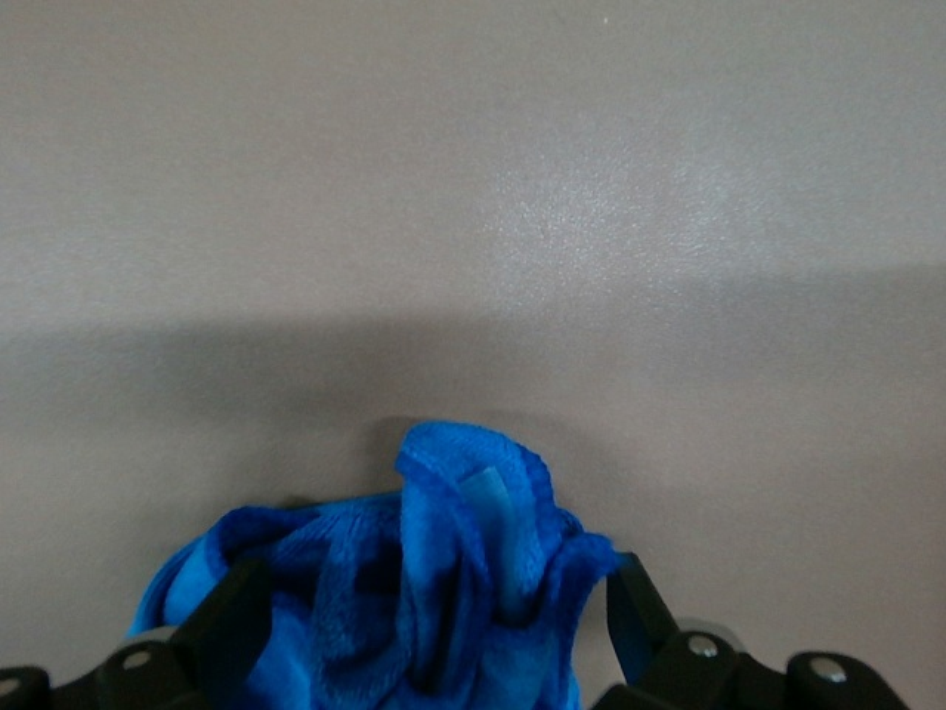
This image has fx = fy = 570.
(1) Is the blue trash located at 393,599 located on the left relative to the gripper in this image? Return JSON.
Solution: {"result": true}
